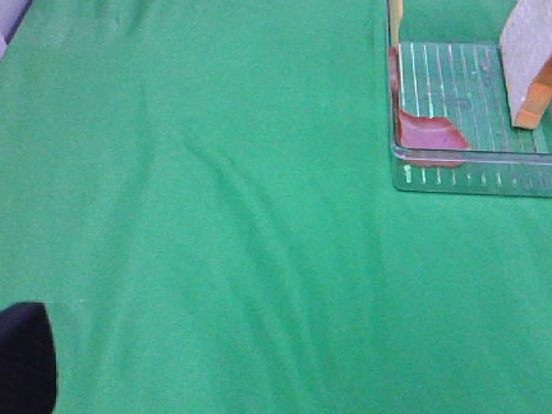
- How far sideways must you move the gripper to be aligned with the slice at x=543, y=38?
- 7.0 in right
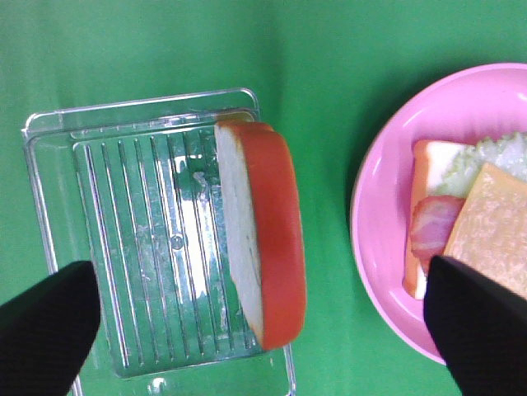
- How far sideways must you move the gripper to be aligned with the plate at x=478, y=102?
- 6.1 in right
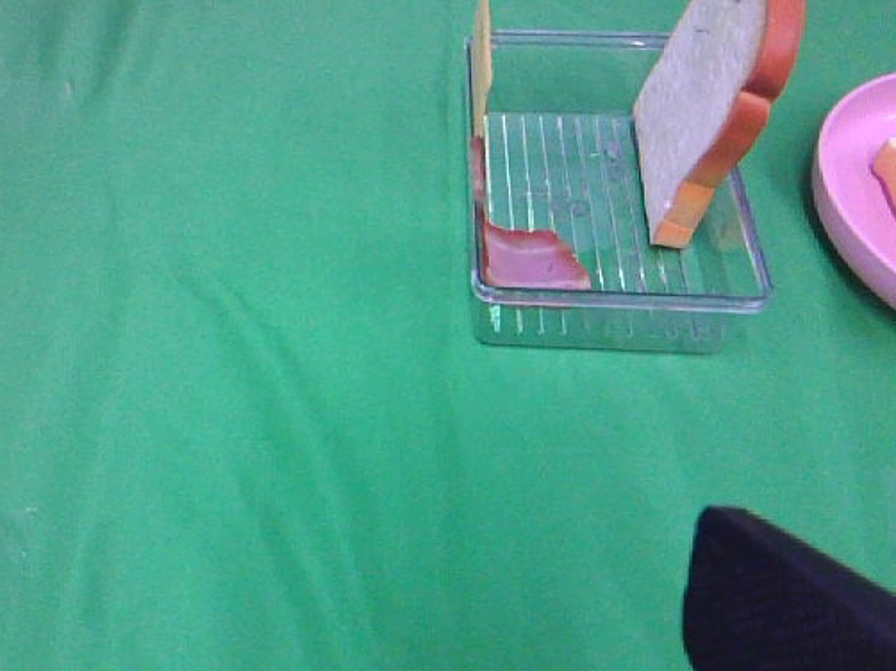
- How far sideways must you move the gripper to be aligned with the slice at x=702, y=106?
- 7.3 in right
